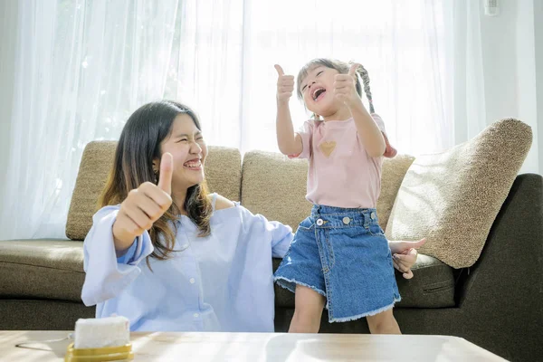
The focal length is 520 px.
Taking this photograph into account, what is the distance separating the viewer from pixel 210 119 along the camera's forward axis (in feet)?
9.83

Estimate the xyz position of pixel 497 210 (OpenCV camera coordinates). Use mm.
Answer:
(700, 91, 1627)

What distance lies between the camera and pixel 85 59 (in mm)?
3059

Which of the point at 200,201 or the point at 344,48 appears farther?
the point at 344,48

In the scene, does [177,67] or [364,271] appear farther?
[177,67]

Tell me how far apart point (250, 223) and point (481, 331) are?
0.78 m

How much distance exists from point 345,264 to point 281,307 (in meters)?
0.28

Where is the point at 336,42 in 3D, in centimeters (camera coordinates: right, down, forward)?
(38, -80, 305)

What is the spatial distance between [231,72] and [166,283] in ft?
6.40

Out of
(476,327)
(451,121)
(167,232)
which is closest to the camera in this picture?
(167,232)

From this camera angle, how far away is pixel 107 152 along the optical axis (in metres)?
2.52

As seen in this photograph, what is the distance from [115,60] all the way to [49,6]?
535 millimetres

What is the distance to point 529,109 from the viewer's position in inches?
116

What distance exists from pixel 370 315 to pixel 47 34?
2599 mm

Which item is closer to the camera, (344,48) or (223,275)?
(223,275)

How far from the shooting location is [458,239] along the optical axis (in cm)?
164

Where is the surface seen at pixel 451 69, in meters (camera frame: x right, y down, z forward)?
(1.04, -0.65, 3.05)

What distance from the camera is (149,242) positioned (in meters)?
1.05

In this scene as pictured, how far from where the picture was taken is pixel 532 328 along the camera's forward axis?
158 centimetres

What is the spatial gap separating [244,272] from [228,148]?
1152mm

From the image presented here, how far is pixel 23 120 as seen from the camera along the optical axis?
305 cm

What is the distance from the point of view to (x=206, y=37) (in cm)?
308

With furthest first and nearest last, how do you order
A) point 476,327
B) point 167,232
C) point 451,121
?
1. point 451,121
2. point 476,327
3. point 167,232
